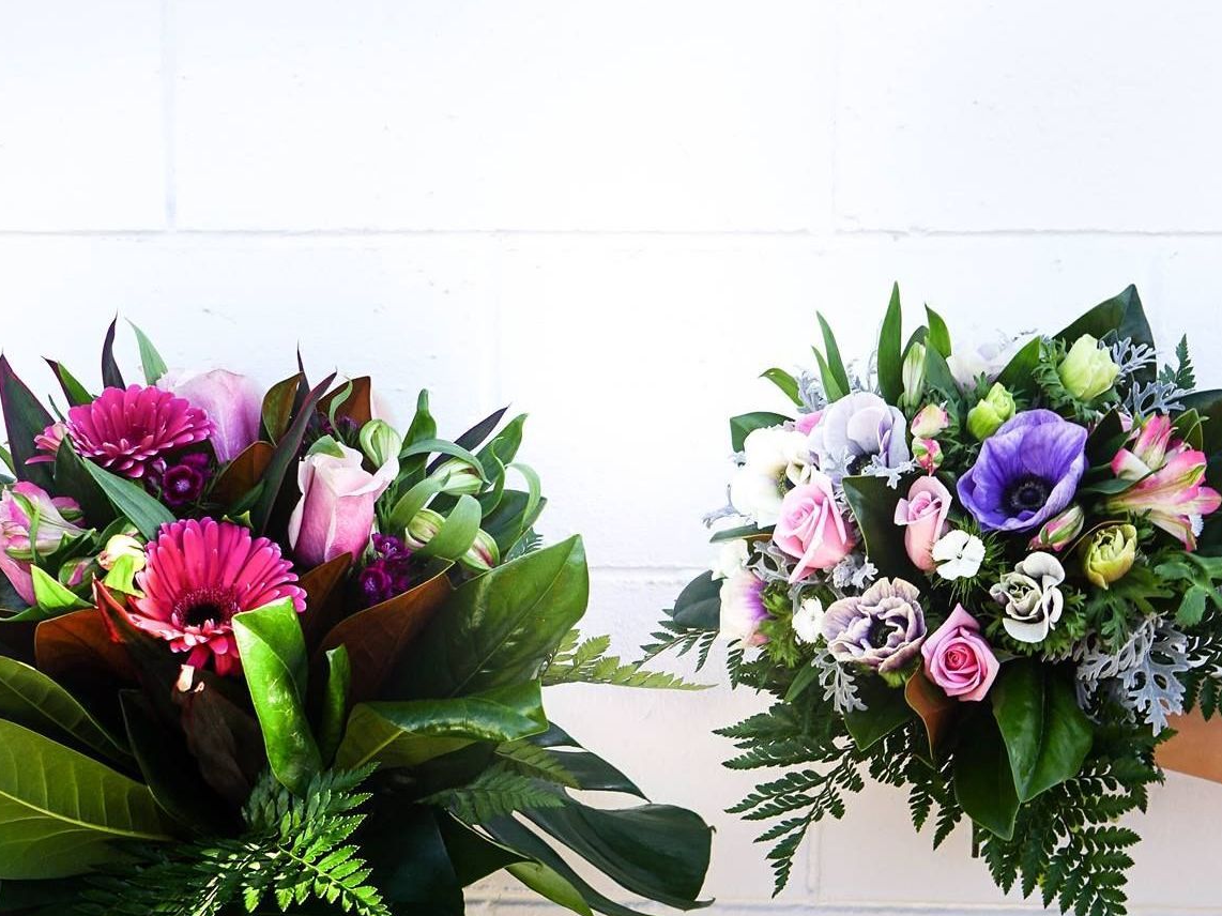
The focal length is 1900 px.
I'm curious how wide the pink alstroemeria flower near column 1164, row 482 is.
5.6cm
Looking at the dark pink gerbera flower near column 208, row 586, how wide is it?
8.1cm
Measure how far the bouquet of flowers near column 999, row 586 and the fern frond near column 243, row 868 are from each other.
41.6cm
